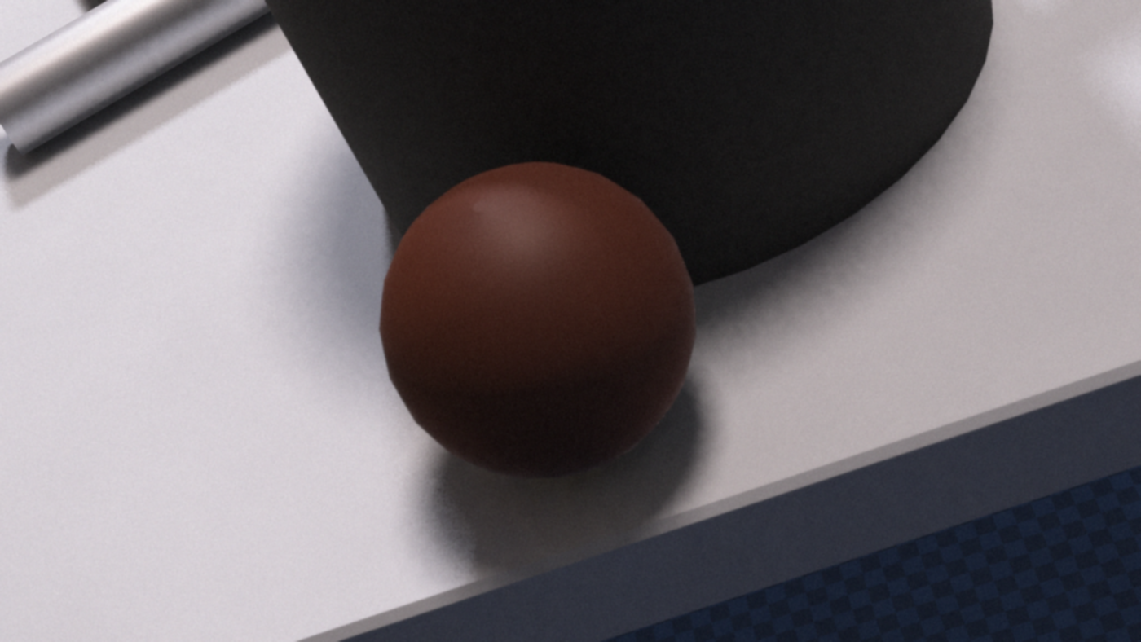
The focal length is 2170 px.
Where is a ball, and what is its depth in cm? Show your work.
Position in the image: (537, 320)
Endpoints: (504, 167), (572, 475)
Size in the image = √((572 − 504)² + (475 − 167)²) = 315 px
Physical size ≈ 6.5 cm
Distance from the camera = focal length × physical size / size in the image = 2170 × 6.5 / 315 = 44.8 cm
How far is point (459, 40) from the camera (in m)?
0.455
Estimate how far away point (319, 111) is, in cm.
60.6
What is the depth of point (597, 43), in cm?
45.1
